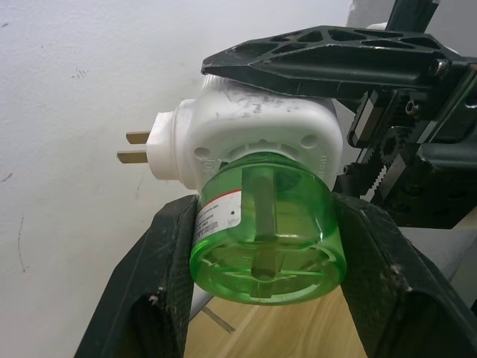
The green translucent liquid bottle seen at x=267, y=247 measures 3.7 cm across.
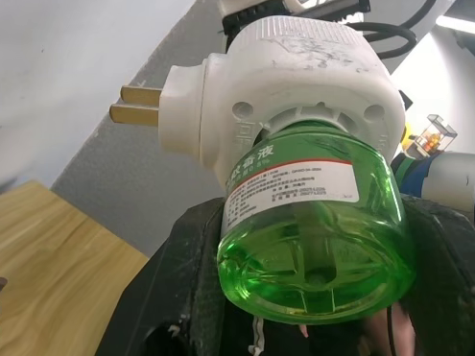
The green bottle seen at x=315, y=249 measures 3.8 cm across.
